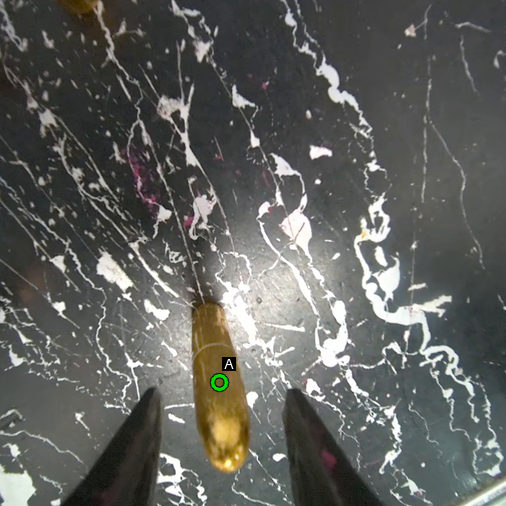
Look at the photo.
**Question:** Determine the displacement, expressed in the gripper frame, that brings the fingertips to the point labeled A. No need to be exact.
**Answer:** Head 3 mm left, 2 mm up and 6 mm forward.

